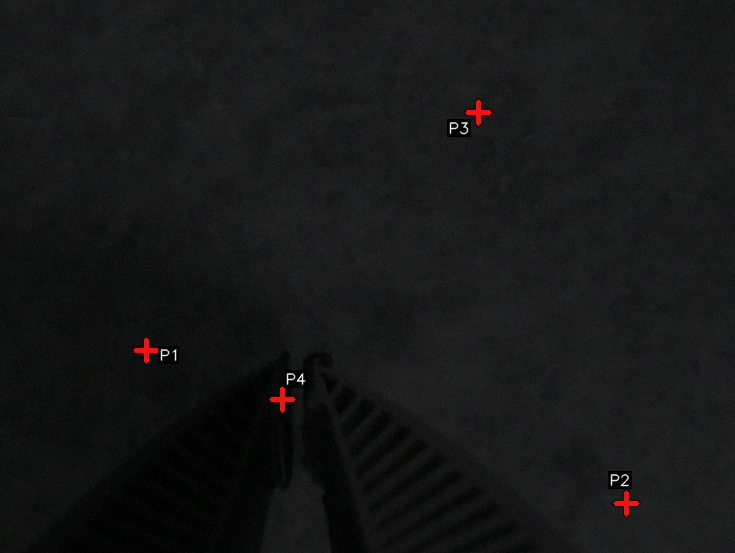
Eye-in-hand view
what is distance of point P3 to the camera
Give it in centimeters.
From the lens, point P3 is about 13.8cm away.
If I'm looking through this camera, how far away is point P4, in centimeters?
The depth of point P4 is 11.9cm.
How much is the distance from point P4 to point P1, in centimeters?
The actual distance between point P4 and point P1 is close to 2.7cm.
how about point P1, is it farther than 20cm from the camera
no
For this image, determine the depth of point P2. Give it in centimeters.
In camera coordinates, point P2 has a depth of 13.7cm.
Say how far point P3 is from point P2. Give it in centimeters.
Point P3 and point P2 are 7.2cm apart.
